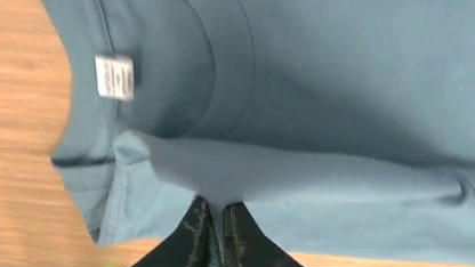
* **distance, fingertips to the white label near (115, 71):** 131 millimetres
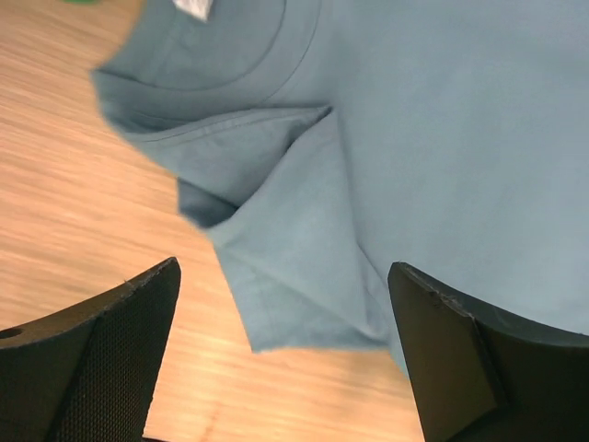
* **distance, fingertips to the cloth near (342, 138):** 145 millimetres
